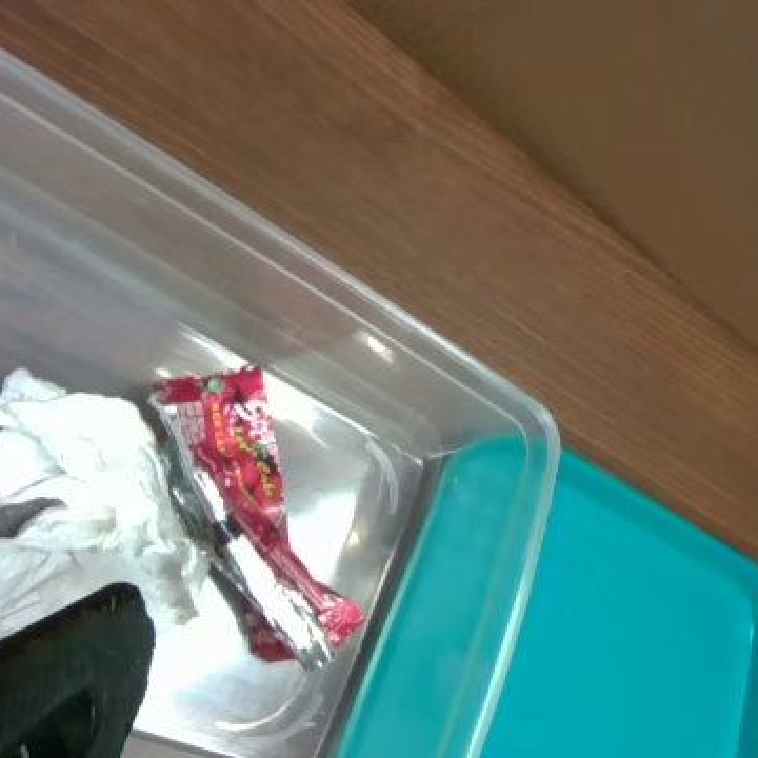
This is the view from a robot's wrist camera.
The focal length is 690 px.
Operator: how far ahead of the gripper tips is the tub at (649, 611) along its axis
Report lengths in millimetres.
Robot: 261 mm
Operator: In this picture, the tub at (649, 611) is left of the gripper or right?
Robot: right
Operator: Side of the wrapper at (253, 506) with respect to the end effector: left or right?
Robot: left
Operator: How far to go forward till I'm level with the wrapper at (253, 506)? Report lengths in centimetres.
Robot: 16.3 cm
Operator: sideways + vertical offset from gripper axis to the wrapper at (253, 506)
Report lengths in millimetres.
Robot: left by 94 mm, then down by 101 mm
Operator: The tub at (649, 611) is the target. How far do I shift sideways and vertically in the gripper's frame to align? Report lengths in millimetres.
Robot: right by 110 mm, then down by 257 mm
